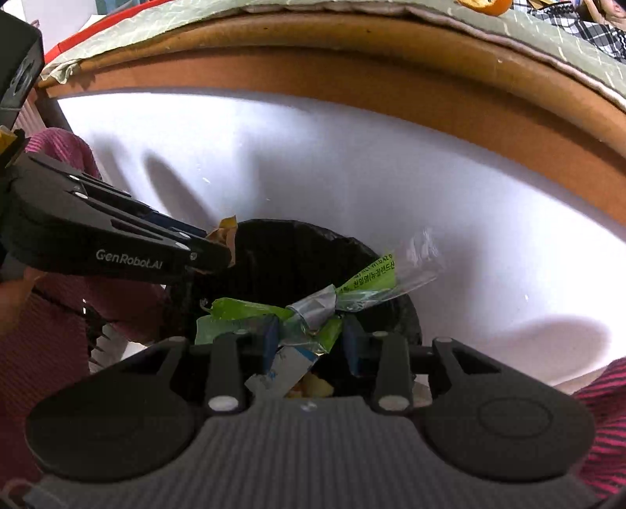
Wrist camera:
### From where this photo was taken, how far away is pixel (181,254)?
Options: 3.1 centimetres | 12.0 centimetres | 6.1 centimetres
12.0 centimetres

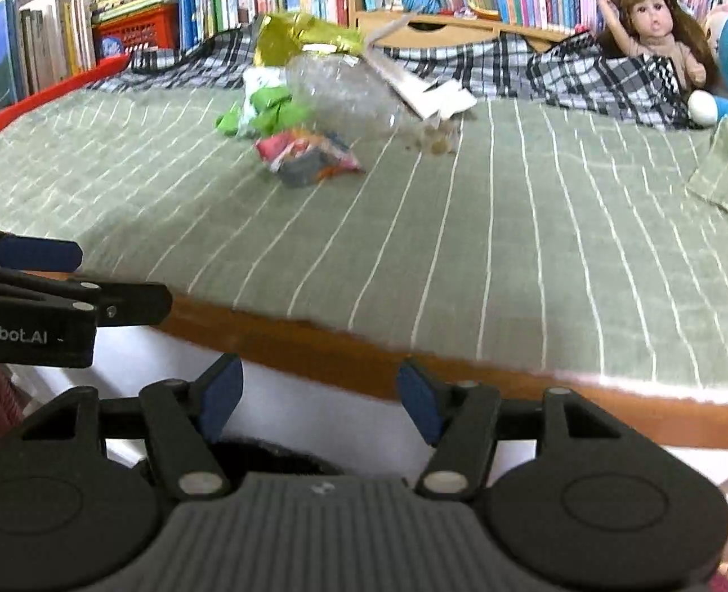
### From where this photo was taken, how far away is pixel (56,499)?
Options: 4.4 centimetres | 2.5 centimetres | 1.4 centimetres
4.4 centimetres

